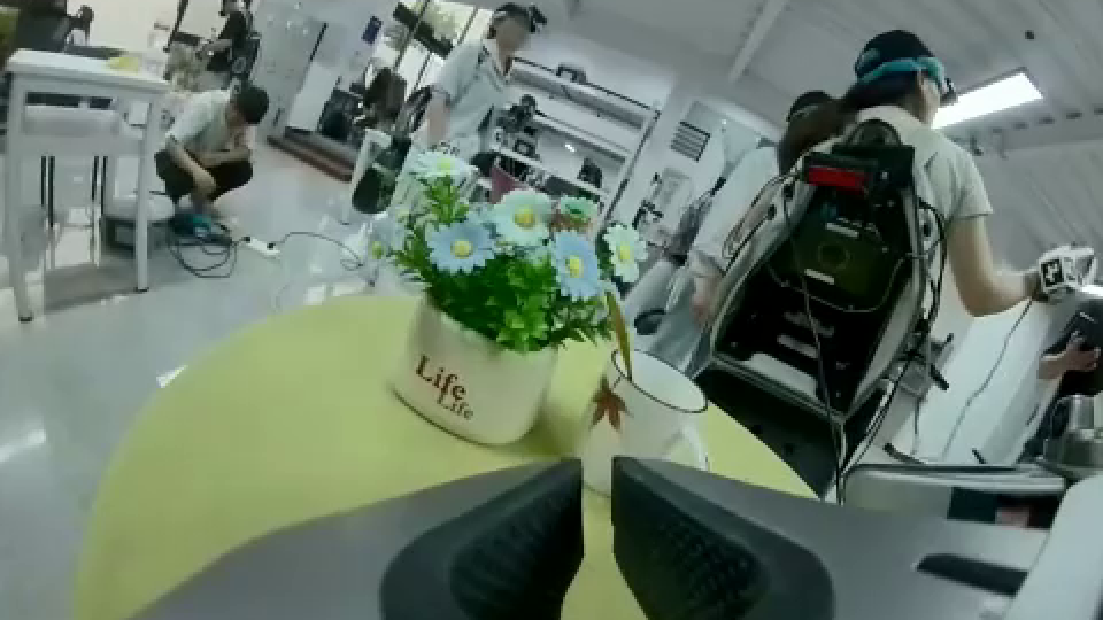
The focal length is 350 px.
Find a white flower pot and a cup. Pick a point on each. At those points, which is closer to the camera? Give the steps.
White flower pot: at (472, 389), depth ≈ 23.8 cm
Cup: at (646, 412), depth ≈ 21.6 cm
Comparison: 21.6 < 23.8
Answer: cup
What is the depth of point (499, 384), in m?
0.239
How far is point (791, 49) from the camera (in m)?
2.607
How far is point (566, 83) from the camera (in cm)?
333.7
